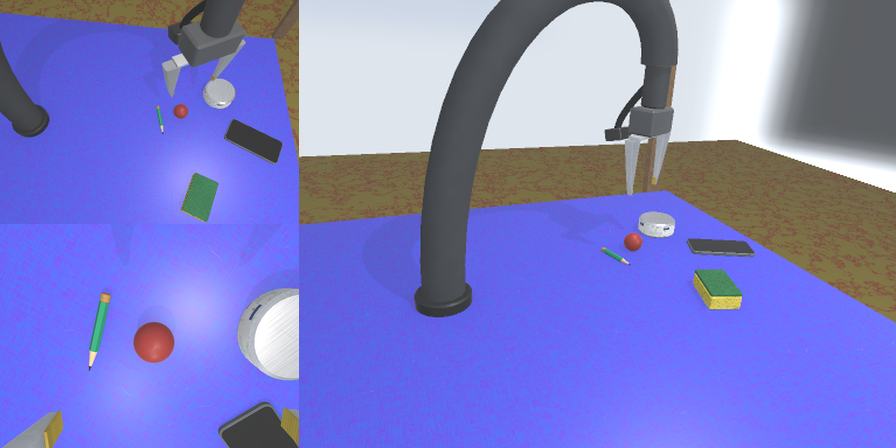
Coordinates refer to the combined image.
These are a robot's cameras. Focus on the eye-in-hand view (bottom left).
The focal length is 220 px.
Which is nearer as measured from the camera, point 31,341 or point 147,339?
point 147,339

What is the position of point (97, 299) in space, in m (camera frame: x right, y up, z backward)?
(-0.053, 0.038, -0.227)

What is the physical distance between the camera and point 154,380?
0.247 meters

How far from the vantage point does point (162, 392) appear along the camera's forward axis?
9.87 inches

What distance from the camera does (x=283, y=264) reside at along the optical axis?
21.6 centimetres

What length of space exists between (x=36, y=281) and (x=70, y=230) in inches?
2.39

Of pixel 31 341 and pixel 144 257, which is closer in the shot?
pixel 144 257

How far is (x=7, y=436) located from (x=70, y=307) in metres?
0.179

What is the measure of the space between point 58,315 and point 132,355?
0.088 meters

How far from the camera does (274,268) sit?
217mm

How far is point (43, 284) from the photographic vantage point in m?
0.224

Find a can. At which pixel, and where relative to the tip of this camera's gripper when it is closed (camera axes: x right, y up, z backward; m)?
(272, 333), offset (0.099, 0.040, -0.095)

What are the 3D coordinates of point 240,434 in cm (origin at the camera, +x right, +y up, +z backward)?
(10.4, -11.2, -25.2)

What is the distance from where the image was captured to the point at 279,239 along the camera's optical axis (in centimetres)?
21.1

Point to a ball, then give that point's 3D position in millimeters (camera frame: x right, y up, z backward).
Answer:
(153, 342), at (4, -6, -196)

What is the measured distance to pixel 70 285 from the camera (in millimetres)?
224

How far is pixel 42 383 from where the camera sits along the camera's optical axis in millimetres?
250

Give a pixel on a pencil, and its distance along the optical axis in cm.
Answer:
(99, 327), 22.4 cm

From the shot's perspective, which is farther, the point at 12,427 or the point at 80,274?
the point at 12,427

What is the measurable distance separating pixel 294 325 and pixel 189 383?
0.116 m
